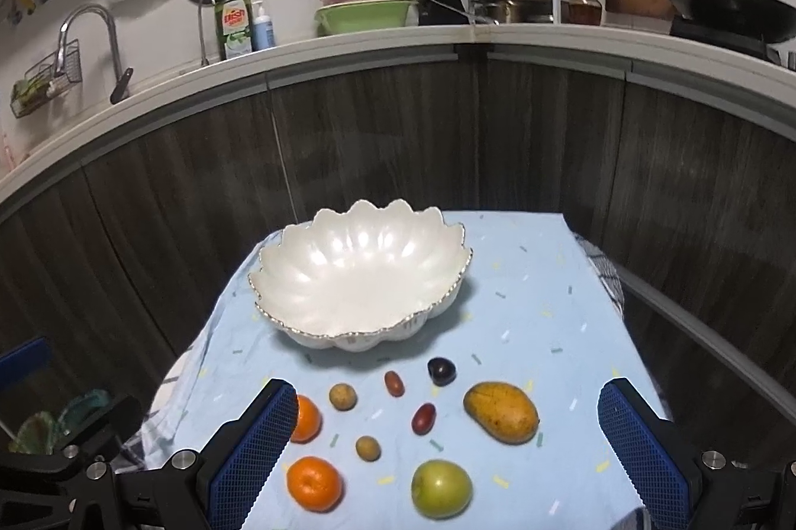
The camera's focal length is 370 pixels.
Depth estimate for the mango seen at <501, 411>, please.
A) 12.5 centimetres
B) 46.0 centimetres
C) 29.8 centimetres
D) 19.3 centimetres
C) 29.8 centimetres
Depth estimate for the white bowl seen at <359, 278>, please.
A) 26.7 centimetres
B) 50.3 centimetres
B) 50.3 centimetres
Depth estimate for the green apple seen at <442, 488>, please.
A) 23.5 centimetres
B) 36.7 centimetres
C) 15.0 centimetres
A) 23.5 centimetres
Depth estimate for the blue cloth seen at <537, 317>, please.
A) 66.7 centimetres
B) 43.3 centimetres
B) 43.3 centimetres
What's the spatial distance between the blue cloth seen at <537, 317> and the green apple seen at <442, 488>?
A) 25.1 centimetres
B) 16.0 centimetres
A) 25.1 centimetres
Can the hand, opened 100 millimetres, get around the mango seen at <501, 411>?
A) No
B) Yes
B) Yes
